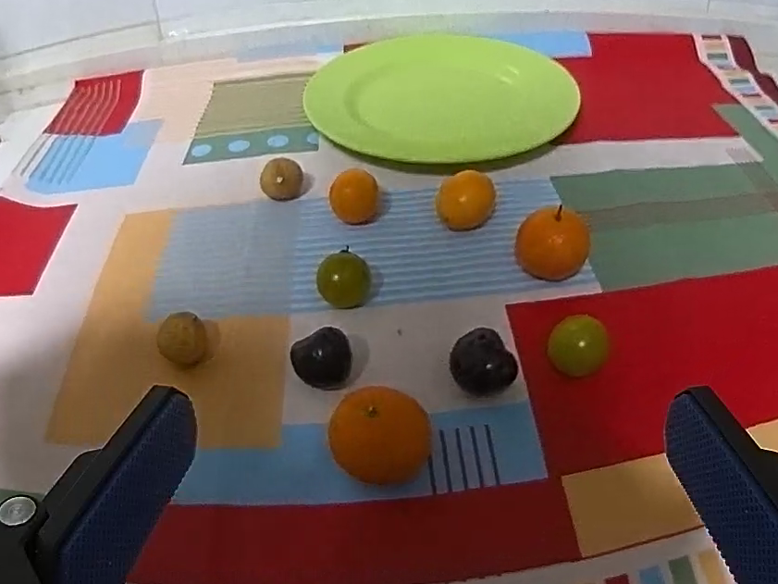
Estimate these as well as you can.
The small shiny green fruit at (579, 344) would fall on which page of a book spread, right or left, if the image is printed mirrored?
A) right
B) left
B)
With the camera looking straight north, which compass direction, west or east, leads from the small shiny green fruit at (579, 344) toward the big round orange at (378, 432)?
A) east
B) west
B)
